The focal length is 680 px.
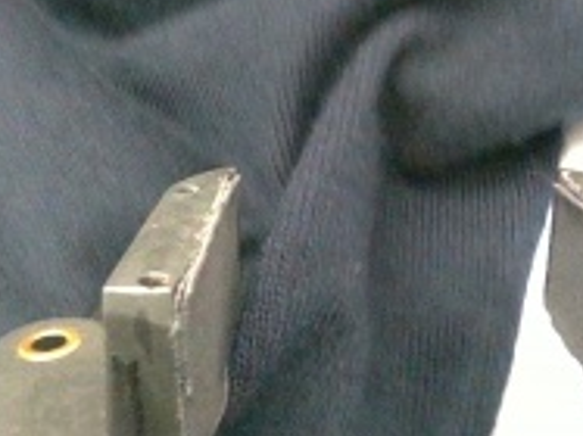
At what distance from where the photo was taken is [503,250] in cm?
15.1

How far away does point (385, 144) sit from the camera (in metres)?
0.160

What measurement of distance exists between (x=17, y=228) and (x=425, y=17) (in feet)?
0.350

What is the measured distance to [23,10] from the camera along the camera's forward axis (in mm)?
181

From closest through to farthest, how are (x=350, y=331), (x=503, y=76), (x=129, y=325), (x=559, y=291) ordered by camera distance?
(x=129, y=325) < (x=559, y=291) < (x=350, y=331) < (x=503, y=76)

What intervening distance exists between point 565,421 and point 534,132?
67 millimetres

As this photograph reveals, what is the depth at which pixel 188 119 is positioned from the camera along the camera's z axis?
0.165 m

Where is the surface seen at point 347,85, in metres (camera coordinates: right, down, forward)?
(0.014, -0.031, 0.158)

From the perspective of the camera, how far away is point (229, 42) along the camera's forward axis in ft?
0.548

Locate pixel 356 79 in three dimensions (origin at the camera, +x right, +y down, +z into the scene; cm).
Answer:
(1.6, -3.3, 15.9)

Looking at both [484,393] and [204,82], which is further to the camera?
[204,82]

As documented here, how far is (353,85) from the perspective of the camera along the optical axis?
6.22 inches

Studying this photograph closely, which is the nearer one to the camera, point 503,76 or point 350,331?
point 350,331

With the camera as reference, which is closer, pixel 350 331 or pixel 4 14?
pixel 350 331

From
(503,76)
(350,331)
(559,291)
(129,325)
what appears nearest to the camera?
(129,325)

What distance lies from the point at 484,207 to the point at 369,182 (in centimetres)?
3.0

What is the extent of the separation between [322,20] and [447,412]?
0.095m

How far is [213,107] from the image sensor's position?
0.536 ft

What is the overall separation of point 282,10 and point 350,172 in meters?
0.051

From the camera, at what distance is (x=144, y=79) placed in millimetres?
170

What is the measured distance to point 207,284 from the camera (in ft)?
0.279

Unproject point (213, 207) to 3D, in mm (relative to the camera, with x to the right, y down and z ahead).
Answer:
(-11, -2, 94)

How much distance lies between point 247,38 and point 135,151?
0.039 meters
